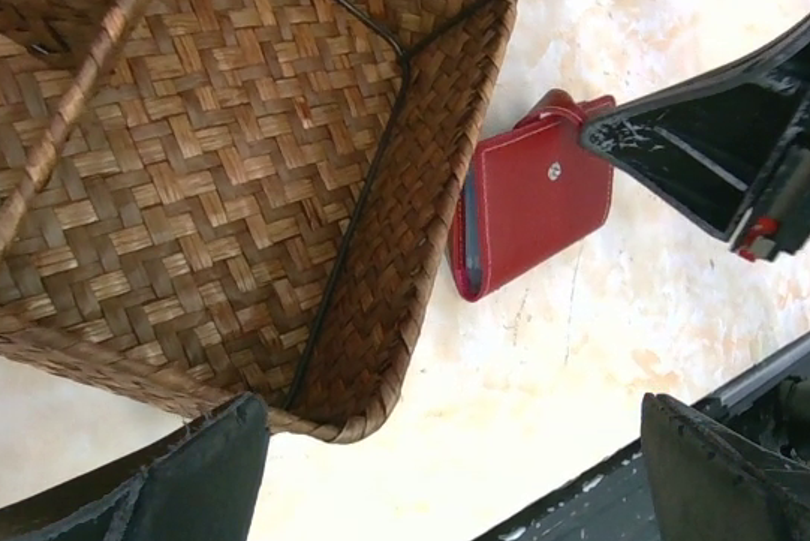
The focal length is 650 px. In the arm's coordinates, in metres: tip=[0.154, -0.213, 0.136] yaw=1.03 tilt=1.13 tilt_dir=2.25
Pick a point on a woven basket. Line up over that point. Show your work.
Woven basket: pixel (135, 165)
Going straight down, the gripper lands at: (351, 412)
Gap right in the image ~ -0.051 m
Gap up in the image ~ 0.087 m
Image right, in the arm's axes = (cos(yaw), sin(yaw)) = (cos(1.03), sin(1.03)) = (0.515, 0.857)
Image up, in the arm's axes = (-sin(yaw), cos(yaw)) = (-0.857, 0.515)
Move = gap right * image right + gap up * image up = -0.051 * (0.515, 0.857) + 0.087 * (-0.857, 0.515) = (-0.101, 0.001) m
Target = tip + move = (0.154, -0.213) + (-0.101, 0.001) = (0.053, -0.212) m
Length of the move = sqrt((-0.101)**2 + 0.001**2) = 0.101 m
Lined up already (within 0.02 m)? 0.101 >= 0.02, so no
